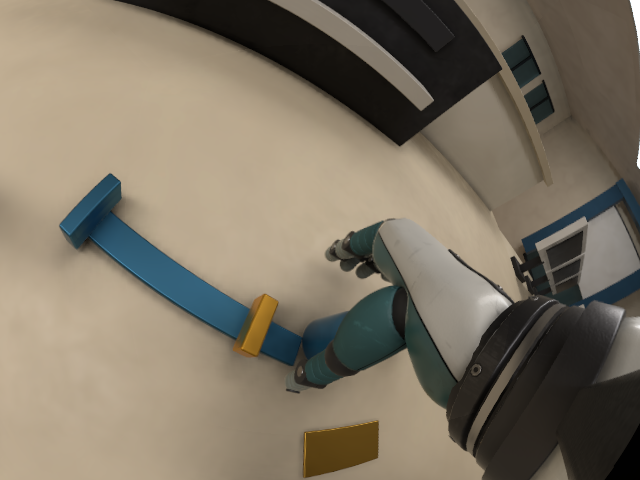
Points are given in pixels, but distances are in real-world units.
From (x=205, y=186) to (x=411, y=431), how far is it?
15.29 inches

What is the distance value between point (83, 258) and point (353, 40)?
48.8cm

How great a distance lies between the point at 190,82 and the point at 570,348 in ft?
1.377

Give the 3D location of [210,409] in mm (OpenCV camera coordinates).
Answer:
(-83, 129, 146)

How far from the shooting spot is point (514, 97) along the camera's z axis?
658mm

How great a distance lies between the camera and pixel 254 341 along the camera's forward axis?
0.547 ft

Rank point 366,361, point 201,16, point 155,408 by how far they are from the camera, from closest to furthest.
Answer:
point 366,361 → point 155,408 → point 201,16

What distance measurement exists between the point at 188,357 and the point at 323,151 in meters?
0.342

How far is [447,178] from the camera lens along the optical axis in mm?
857

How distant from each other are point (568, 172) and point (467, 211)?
13.480ft

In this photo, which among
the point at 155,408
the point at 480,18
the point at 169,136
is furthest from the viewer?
the point at 480,18

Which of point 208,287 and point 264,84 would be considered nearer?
point 208,287

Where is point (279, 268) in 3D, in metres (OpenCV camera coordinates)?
(-0.040, 0.028, 0.244)

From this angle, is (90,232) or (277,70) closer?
(90,232)

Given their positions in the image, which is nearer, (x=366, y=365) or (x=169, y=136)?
(x=366, y=365)

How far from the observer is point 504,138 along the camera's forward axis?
875 mm

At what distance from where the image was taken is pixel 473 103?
0.765 m

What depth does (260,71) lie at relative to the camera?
0.390 m

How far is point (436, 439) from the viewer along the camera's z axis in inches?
10.41

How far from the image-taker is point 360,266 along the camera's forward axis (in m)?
0.227

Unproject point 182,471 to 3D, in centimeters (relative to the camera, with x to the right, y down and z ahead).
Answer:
(-10.1, 17.1, 10.6)

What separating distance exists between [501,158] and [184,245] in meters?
1.360

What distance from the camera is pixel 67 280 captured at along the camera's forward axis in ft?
0.380
